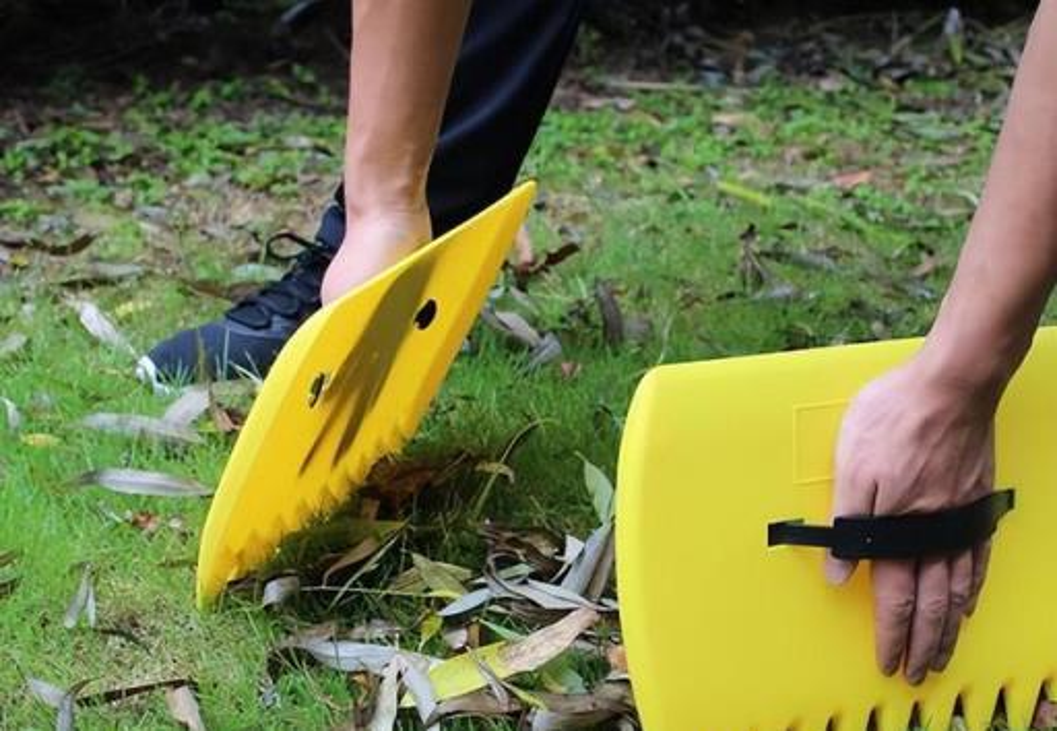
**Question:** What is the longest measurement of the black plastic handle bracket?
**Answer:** 13 centimetres

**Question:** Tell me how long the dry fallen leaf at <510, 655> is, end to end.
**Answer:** 10 centimetres

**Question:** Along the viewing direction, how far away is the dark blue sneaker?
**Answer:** 198 centimetres

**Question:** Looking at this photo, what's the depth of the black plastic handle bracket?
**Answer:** 134 centimetres

